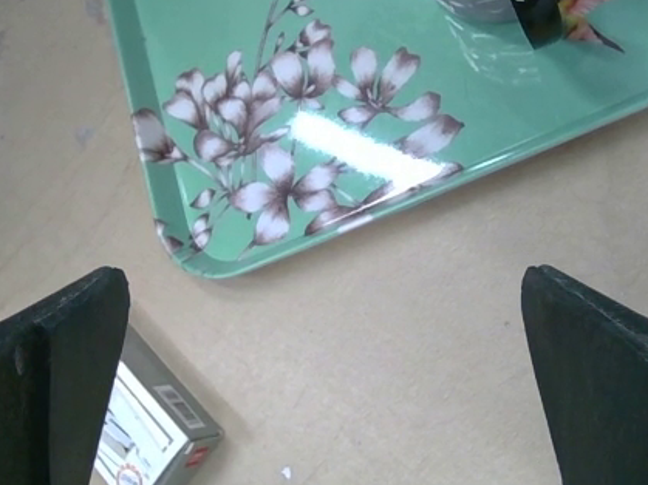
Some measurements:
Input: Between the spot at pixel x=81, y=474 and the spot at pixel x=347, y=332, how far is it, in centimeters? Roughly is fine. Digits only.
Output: 23
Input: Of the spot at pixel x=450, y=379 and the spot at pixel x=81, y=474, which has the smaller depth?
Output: spot at pixel x=81, y=474
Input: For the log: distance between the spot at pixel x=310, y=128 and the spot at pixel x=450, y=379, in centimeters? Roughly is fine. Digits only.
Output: 15
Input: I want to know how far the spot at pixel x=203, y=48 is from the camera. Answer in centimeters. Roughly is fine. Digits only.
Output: 41
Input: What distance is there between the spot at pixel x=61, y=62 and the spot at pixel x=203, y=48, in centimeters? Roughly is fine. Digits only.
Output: 12
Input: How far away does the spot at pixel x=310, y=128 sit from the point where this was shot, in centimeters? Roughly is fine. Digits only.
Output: 37
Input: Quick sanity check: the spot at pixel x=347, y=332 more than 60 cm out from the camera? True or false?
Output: false
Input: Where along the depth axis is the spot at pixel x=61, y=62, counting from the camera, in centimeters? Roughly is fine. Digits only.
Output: 46
